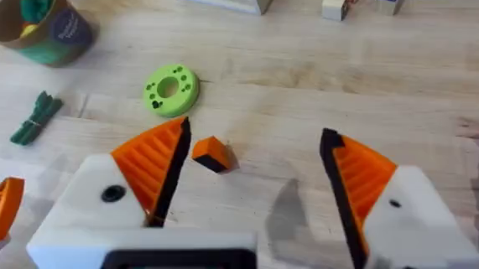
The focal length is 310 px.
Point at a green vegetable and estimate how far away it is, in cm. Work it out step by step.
Position in the image: (36, 118)
Edges: (21, 145), (52, 96)
Span in pixels = sqrt((52 - 21)^2 + (145 - 96)^2) = 58 px
Real span: about 9.5 cm
Depth = focal length * real span / span in pixels = 310 * 9.5 / 58 = 50.8 cm
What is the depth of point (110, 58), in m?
0.57
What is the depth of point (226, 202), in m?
0.41
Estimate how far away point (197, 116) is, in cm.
47.0
